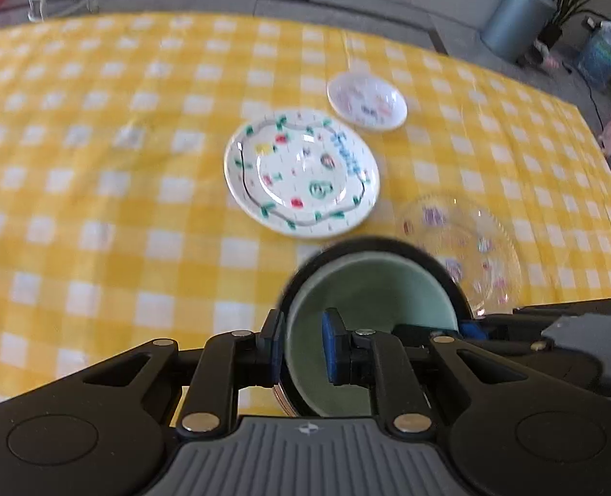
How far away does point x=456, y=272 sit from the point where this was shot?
0.330 m
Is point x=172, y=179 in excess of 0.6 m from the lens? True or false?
False
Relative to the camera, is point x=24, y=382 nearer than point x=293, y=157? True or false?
True
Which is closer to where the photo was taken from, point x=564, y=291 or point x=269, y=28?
Point x=564, y=291
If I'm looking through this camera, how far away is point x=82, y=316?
0.248 m
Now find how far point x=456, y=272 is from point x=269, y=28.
0.406 m
